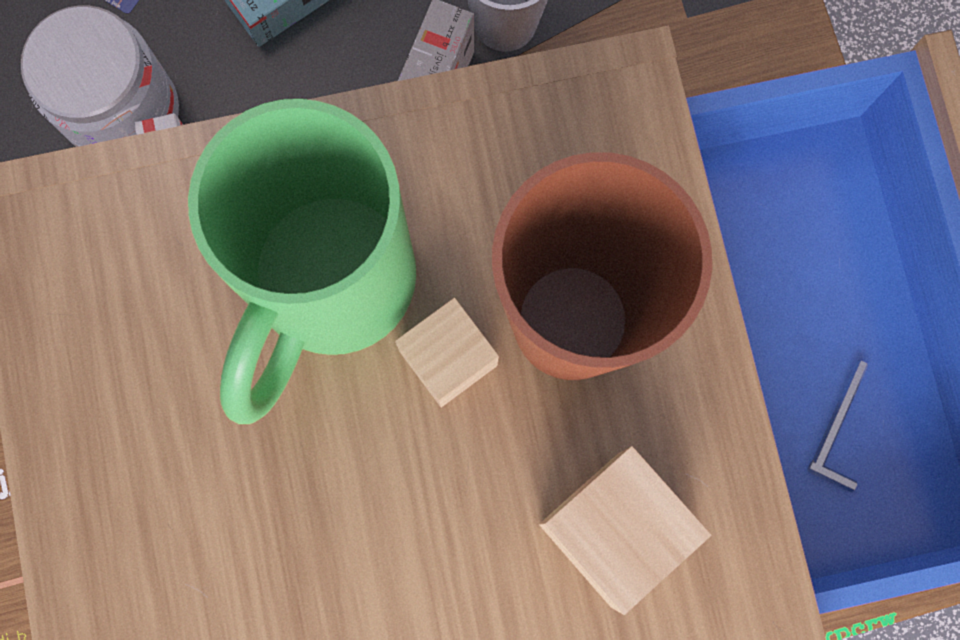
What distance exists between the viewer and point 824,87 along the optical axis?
525 mm

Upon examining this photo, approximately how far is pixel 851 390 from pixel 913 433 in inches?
1.40

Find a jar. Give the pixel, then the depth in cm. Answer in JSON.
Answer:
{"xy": [94, 75], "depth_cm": 78.1}

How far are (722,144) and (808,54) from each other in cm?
35.8

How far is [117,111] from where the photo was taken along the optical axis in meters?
0.789

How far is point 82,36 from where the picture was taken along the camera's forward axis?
78.6cm

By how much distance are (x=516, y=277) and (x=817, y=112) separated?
0.213m

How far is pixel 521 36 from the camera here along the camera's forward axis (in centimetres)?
86.2

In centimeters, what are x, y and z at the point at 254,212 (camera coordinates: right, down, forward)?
(-8.3, -4.0, 44.5)

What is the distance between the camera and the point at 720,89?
2.918 ft

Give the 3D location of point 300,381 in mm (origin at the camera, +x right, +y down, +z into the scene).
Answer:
(-70, 24, 472)

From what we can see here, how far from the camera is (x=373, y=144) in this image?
1.229 feet

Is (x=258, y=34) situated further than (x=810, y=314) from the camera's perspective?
Yes

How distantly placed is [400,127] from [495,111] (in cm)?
3.9

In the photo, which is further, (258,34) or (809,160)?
(258,34)

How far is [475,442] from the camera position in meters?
0.468

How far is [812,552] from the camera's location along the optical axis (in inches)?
21.59

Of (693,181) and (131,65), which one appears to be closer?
(693,181)

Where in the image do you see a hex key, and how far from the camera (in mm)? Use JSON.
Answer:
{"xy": [834, 430], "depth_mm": 553}
